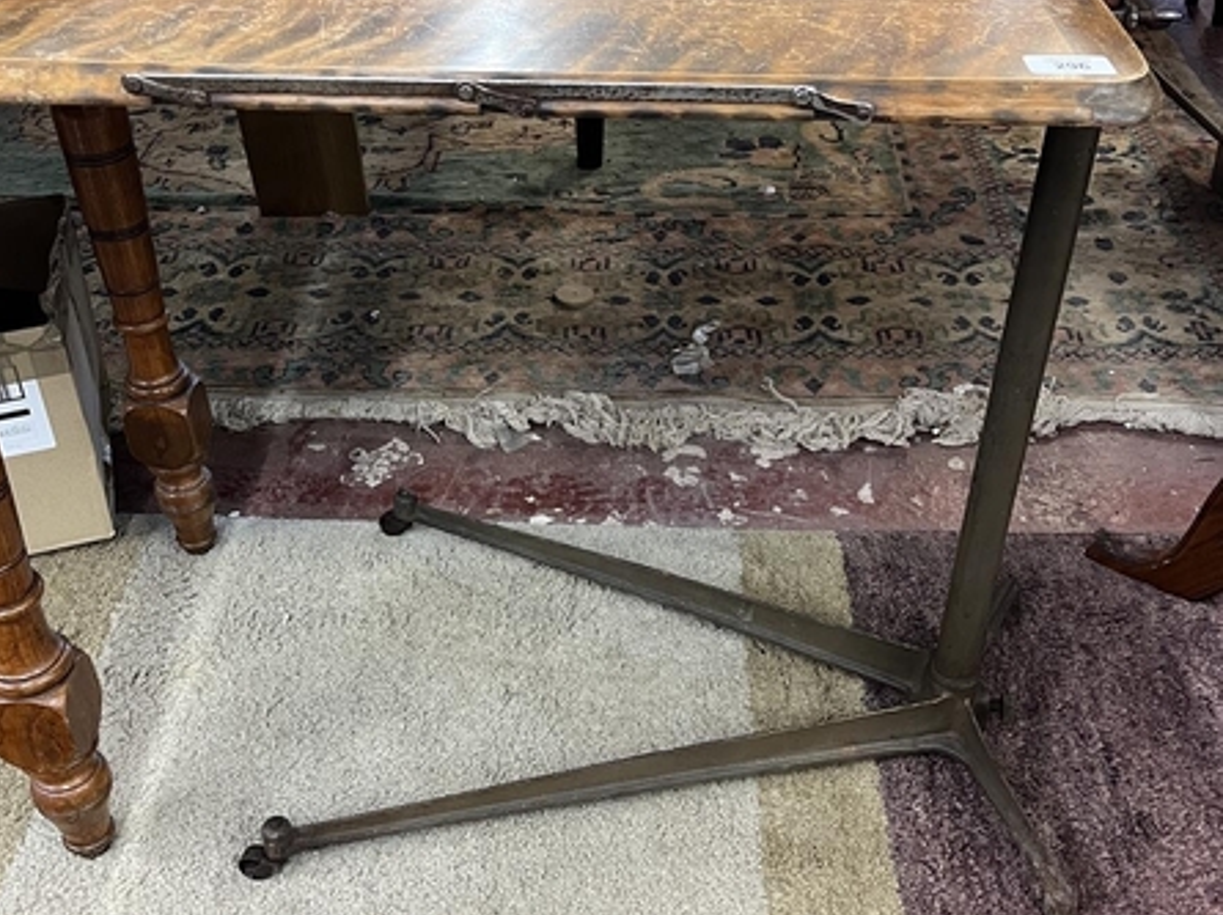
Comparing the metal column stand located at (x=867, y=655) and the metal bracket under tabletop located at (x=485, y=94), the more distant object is the metal column stand.
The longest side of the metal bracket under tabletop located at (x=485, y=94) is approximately 0.39 m.
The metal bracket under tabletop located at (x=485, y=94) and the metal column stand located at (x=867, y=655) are 0.58 m apart.
